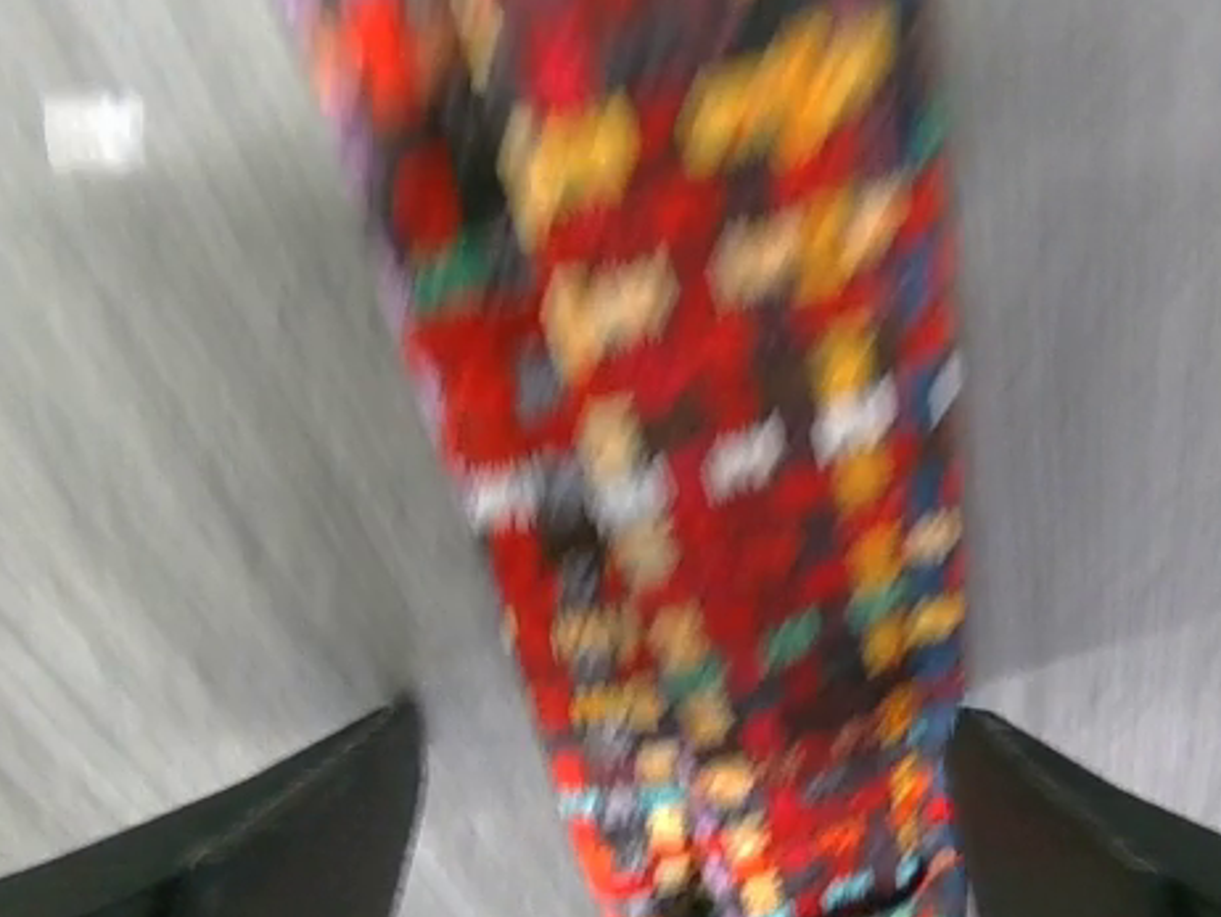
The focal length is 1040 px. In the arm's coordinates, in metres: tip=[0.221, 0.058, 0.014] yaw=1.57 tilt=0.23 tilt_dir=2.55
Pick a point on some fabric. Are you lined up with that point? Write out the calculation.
Fabric: pixel (651, 191)
Where the gripper would land: (674, 726)
Offset right in the image: about -0.002 m
Offset up in the image: about 0.078 m
Image right, in the arm's axes = (cos(yaw), sin(yaw)) = (cos(1.57), sin(1.57)) = (0.001, 1.000)
Image up, in the arm's axes = (-sin(yaw), cos(yaw)) = (-1.000, 0.001)
Move = offset right * image right + offset up * image up = -0.002 * (0.001, 1.000) + 0.078 * (-1.000, 0.001) = (-0.078, -0.002) m
New position = tip + move = (0.221, 0.058) + (-0.078, -0.002) = (0.143, 0.056) m
Distance to move = sqrt((-0.078)^2 + (-0.002)^2) = 0.078 m
Lined up (within 0.02 m)? 0.078 >= 0.02, so no
